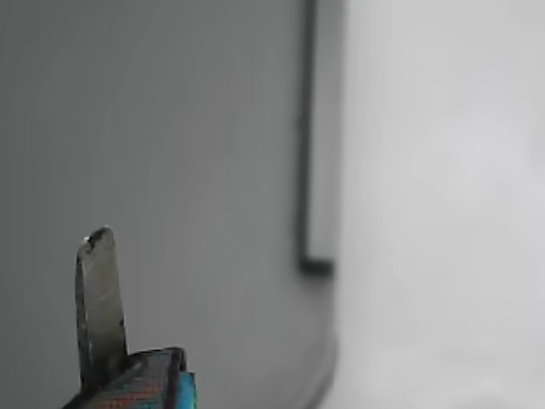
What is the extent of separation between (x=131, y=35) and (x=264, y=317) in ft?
0.244

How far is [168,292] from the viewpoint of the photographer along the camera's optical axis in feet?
0.879

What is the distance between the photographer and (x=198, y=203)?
0.272 m

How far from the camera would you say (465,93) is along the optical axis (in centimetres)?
33.0

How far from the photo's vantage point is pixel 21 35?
288 millimetres

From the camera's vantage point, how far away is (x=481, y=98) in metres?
0.329

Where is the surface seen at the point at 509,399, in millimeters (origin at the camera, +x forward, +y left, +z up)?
(309, -62, -52)

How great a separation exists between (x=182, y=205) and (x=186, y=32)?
0.136 ft

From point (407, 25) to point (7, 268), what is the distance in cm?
13.4

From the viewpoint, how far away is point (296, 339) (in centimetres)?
26.2

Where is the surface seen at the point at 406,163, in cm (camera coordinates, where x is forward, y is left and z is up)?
(32.6, -3.6, 1.1)

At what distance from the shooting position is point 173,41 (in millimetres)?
282

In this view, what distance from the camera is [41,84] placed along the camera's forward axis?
28.4cm

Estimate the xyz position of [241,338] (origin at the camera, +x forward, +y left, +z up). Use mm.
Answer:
(263, 7, -29)

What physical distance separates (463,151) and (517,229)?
0.086ft

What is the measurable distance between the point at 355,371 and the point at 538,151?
7.8cm

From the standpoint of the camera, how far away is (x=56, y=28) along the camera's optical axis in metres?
0.287
